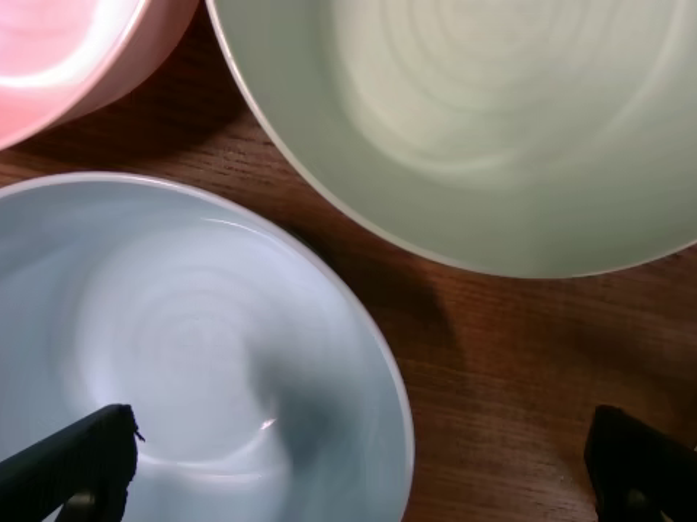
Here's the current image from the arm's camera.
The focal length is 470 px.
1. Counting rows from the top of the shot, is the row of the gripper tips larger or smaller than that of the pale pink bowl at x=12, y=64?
larger
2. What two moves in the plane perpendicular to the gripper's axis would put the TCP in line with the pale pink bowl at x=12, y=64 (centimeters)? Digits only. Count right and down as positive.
-9.4, -6.5
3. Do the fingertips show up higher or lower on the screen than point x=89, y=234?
lower
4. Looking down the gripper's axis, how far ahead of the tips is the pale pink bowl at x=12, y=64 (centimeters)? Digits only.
6.6
